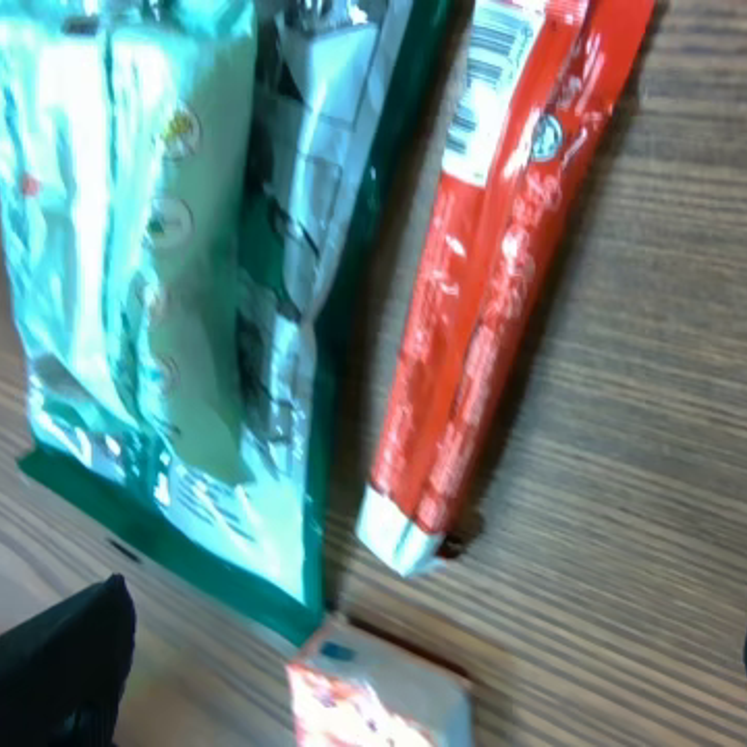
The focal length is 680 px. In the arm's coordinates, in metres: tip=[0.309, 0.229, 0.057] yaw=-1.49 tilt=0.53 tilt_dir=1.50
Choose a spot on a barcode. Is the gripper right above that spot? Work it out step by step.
Barcode: pixel (503, 32)
Spot straight below the gripper: (596, 435)
Offset right in the image ≈ -0.021 m
Offset up in the image ≈ 0.082 m
Image right, in the arm's axes = (cos(yaw), sin(yaw)) = (cos(-1.49), sin(-1.49)) = (0.081, -0.997)
Image up, in the arm's axes = (-sin(yaw), cos(yaw)) = (0.997, 0.081)
Move = offset right * image right + offset up * image up = -0.021 * (0.081, -0.997) + 0.082 * (0.997, 0.081) = (0.080, 0.028) m
New position = tip + move = (0.309, 0.229) + (0.080, 0.028) = (0.389, 0.257) m
Length of the move = sqrt(0.080^2 + 0.028^2) = 0.085 m
Lined up (within 0.02 m)? 0.085 >= 0.02, so no
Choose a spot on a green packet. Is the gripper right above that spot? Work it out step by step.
Green packet: pixel (200, 121)
Spot straight below the gripper: (596, 435)
Offset right in the image ≈ -0.077 m
Offset up in the image ≈ 0.066 m
Image right, in the arm's axes = (cos(yaw), sin(yaw)) = (cos(-1.49), sin(-1.49)) = (0.081, -0.997)
Image up, in the arm's axes = (-sin(yaw), cos(yaw)) = (0.997, 0.081)
Move = offset right * image right + offset up * image up = -0.077 * (0.081, -0.997) + 0.066 * (0.997, 0.081) = (0.060, 0.082) m
New position = tip + move = (0.309, 0.229) + (0.060, 0.082) = (0.369, 0.311) m
Length of the move = sqrt(0.060^2 + 0.082^2) = 0.102 m
Lined up (within 0.02 m)? 0.102 >= 0.02, so no
